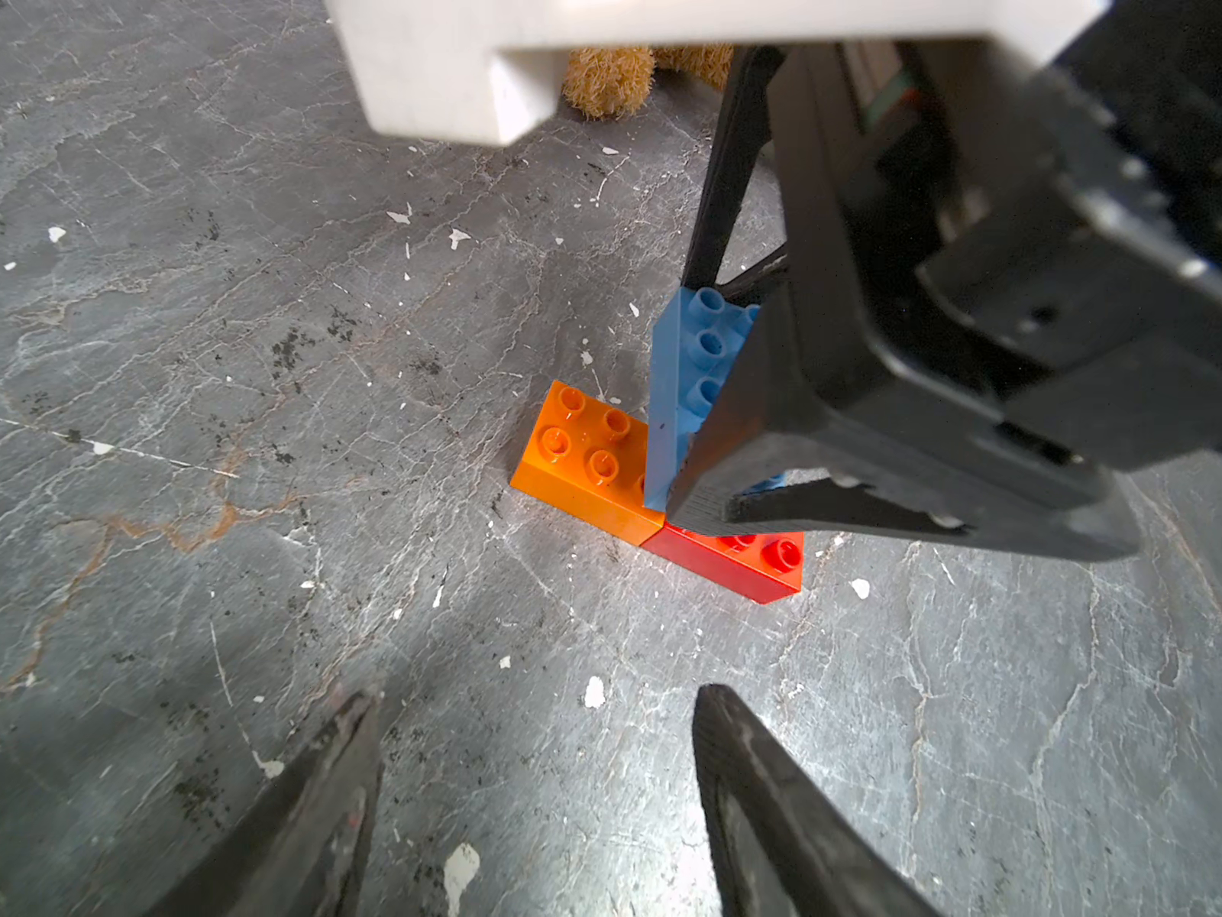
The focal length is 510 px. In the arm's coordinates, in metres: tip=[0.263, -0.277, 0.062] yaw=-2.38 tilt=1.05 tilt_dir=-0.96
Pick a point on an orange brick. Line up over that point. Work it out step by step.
Orange brick: pixel (580, 469)
Where the gripper would land: (495, 744)
Offset right in the image ≈ 0.020 m
Offset up in the image ≈ 0.069 m
Image right, in the arm's axes = (cos(yaw), sin(yaw)) = (cos(-2.38), sin(-2.38)) = (-0.724, -0.690)
Image up, in the arm's axes = (-sin(yaw), cos(yaw)) = (0.690, -0.724)
Move = offset right * image right + offset up * image up = 0.020 * (-0.724, -0.690) + 0.069 * (0.690, -0.724) = (0.033, -0.064) m
Target = tip + move = (0.263, -0.277) + (0.033, -0.064) = (0.296, -0.341) m
Length of the move = sqrt(0.033^2 + (-0.064)^2) = 0.072 m
Already lined up (within 0.02 m)? 0.072 >= 0.02, so no
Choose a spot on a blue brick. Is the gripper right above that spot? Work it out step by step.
Blue brick: pixel (698, 335)
Where the gripper would land: (495, 744)
Offset right in the image ≈ 0.046 m
Offset up in the image ≈ 0.094 m
Image right, in the arm's axes = (cos(yaw), sin(yaw)) = (cos(-2.38), sin(-2.38)) = (-0.724, -0.690)
Image up, in the arm's axes = (-sin(yaw), cos(yaw)) = (0.690, -0.724)
Move = offset right * image right + offset up * image up = 0.046 * (-0.724, -0.690) + 0.094 * (0.690, -0.724) = (0.032, -0.100) m
Target = tip + move = (0.263, -0.277) + (0.032, -0.100) = (0.295, -0.377) m
Length of the move = sqrt(0.032^2 + (-0.100)^2) = 0.105 m
Lined up (within 0.02 m)? 0.105 >= 0.02, so no
